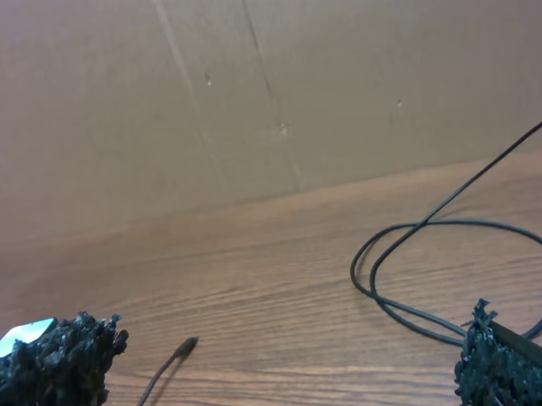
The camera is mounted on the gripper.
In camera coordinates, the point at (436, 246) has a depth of 0.402 metres.
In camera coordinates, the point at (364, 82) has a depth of 0.551 metres.
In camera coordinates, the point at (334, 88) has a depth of 0.566 metres.
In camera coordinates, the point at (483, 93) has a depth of 0.514 metres.
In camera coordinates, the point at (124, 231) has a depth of 0.756 metres.
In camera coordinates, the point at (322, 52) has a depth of 0.547 metres.
